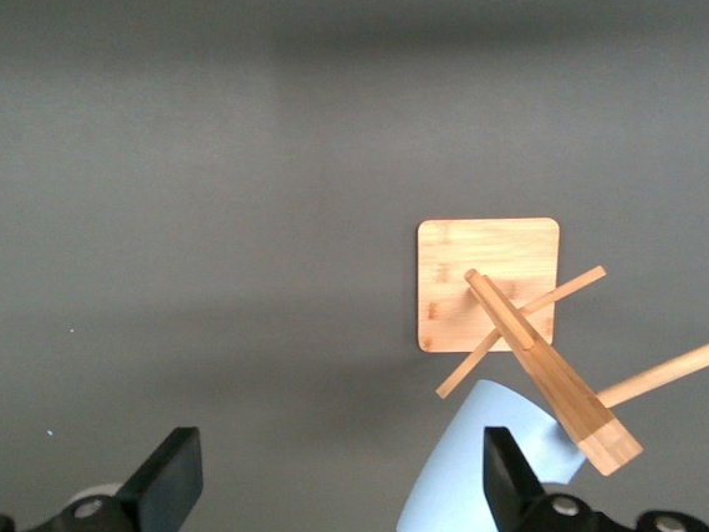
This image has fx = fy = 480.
Q: What is the depth separation between the point at column 459, row 491 and the point at column 452, row 312, the farther of the two?
A: 30.6 cm.
Q: What is the depth separation between the point at column 521, row 9 and the point at column 6, row 247, the farther of the two?
A: 8.3 cm.
Q: What is the depth separation between the point at column 652, row 379 and the point at column 662, row 16, the farther of the two?
A: 25.5 cm.
